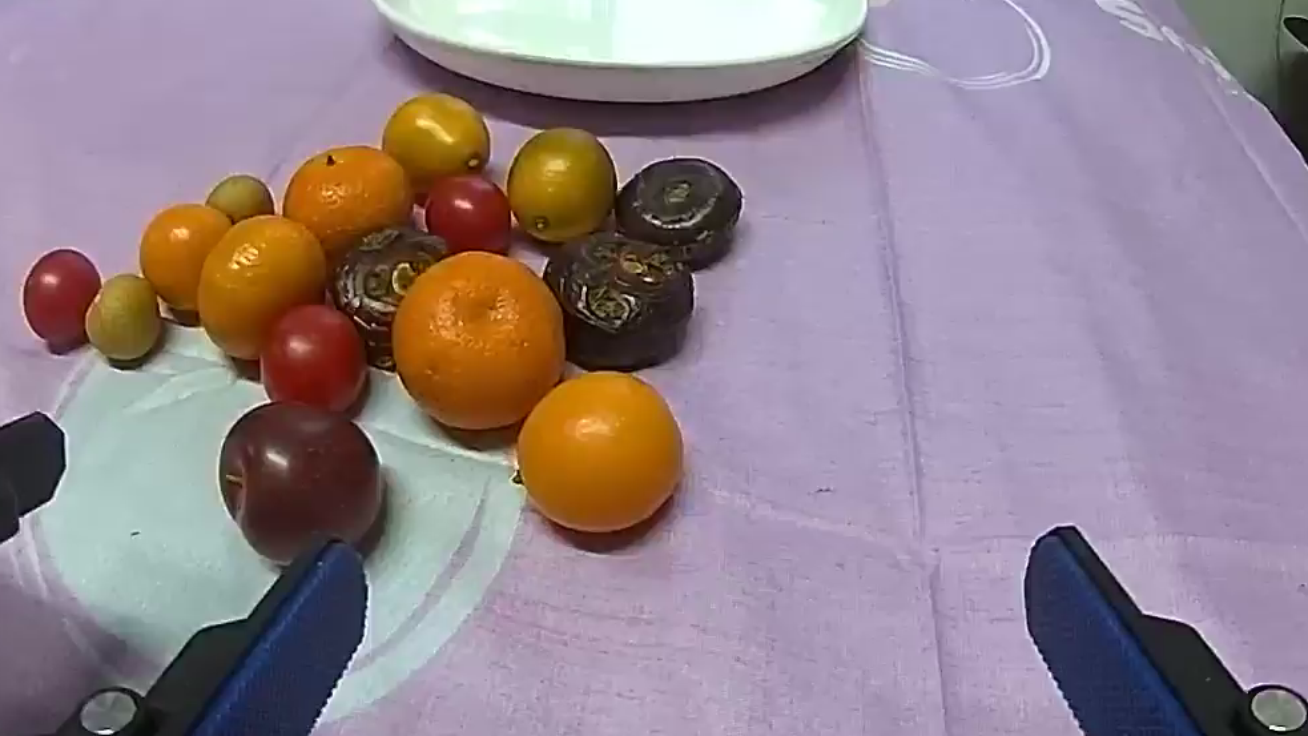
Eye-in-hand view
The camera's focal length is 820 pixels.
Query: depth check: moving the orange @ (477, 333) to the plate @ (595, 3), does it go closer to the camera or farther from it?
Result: farther
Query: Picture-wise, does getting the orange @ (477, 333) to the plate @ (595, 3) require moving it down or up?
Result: up
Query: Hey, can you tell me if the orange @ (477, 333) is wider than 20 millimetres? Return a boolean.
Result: true
